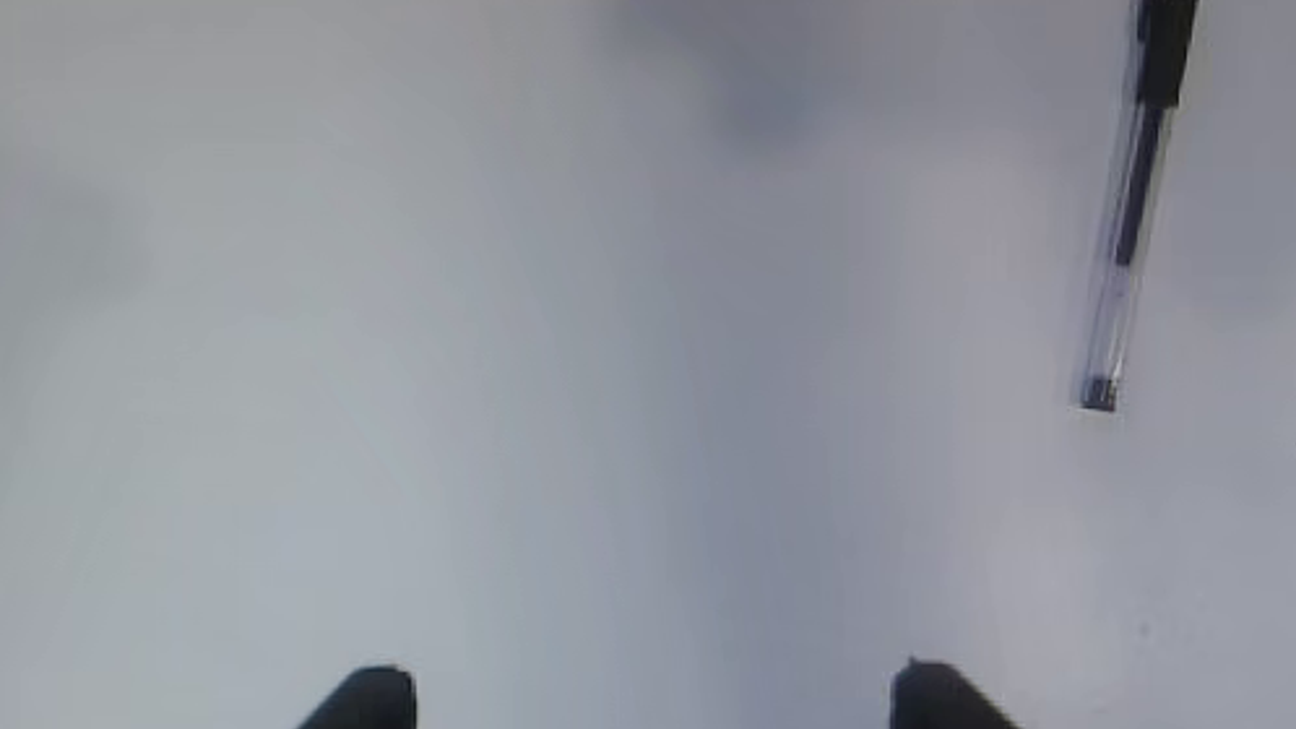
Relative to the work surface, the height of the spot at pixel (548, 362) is 0 mm.
